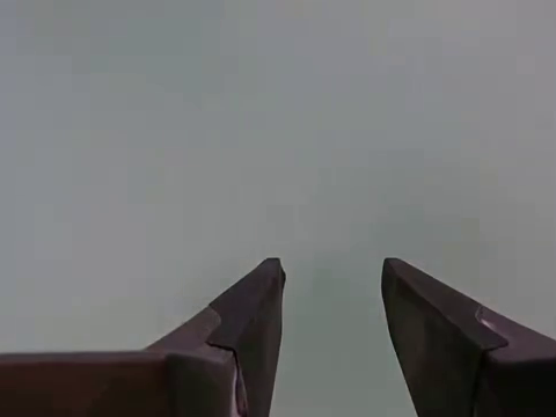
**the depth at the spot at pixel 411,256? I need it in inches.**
6.5 in

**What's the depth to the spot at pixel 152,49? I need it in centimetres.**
18.6 cm

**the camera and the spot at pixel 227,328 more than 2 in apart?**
Yes

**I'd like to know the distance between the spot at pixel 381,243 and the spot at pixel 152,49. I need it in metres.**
0.144 m

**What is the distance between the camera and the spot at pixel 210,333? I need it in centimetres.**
6.5 cm

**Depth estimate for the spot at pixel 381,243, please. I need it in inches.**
6.6 in

